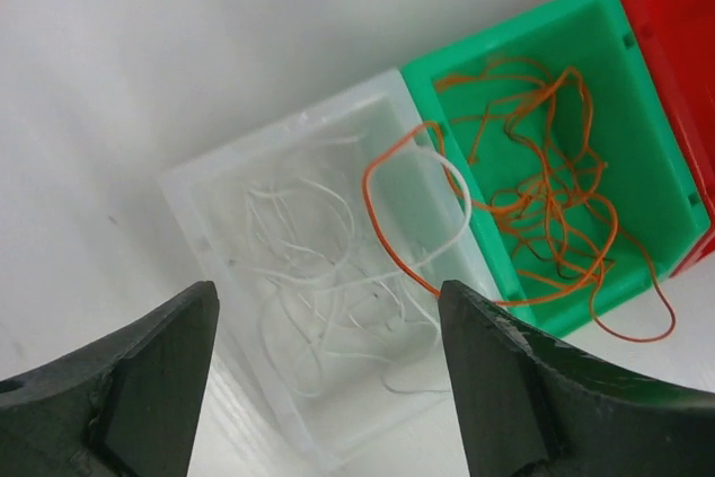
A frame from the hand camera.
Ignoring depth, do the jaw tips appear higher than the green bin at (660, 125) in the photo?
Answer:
no
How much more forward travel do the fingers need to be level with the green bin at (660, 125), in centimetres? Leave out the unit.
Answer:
11.5
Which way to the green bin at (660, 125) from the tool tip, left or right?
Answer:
right
